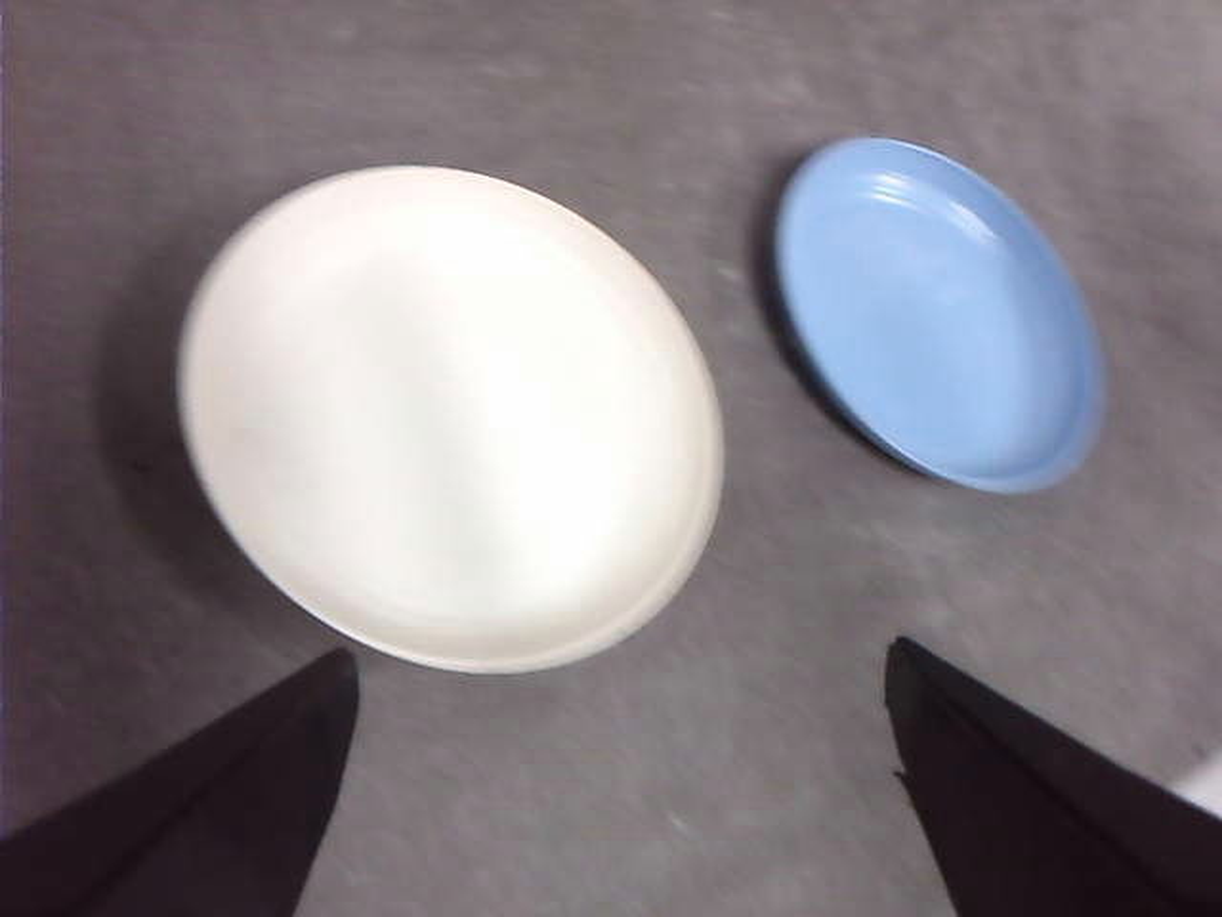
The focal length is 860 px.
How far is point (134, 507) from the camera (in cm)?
29.4
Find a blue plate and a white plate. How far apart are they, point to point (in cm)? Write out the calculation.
Blue plate: pixel (936, 312), depth ≈ 48.4 cm
White plate: pixel (449, 409), depth ≈ 34.6 cm
Difference across the image ≈ 25.1 cm
Depth difference = 48.4 − 34.6 = 13.8 cm
Straight-line distance = √(difference across the image² + depth difference²) = √(25.1² + 13.8²) = 28.6 cm
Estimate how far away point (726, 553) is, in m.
0.384
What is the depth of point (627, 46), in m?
0.462
